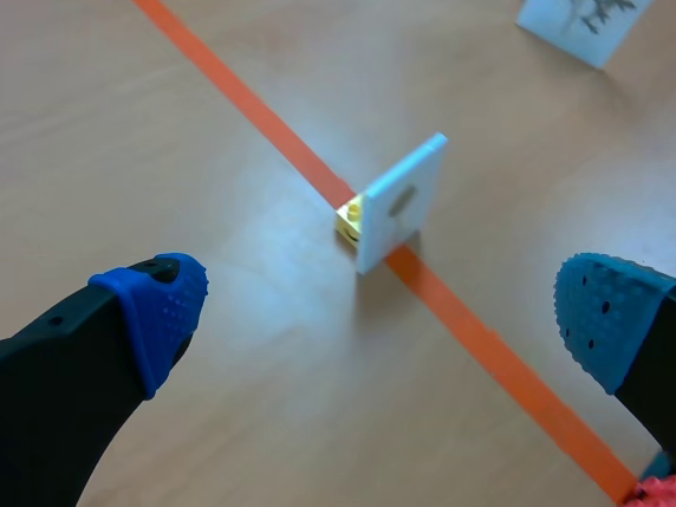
<question>Please determine whether point (117,238) is closer to the camera than point (368,194). Yes or no?</question>
<answer>no</answer>
<question>Depth of point (76,194) from the viewer?</question>
<answer>about 0.304 m</answer>
<question>Point (372,245) vs point (63,141), which is nearer the lens?</question>
<answer>point (372,245)</answer>
<question>How far away from the viewer does point (37,121) sit?</question>
<answer>about 0.329 m</answer>
<question>From the camera, how far is point (520,188)?</question>
<answer>about 0.332 m</answer>
<question>how far is it point (37,121) to point (368,194)</question>
<answer>about 0.257 m</answer>
